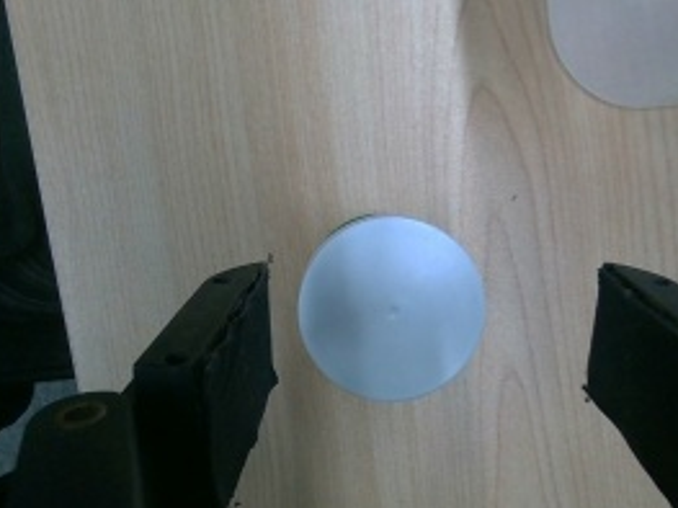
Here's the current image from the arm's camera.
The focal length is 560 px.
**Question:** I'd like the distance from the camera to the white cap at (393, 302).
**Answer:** About 12 cm

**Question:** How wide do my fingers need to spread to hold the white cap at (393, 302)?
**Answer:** About 4 cm

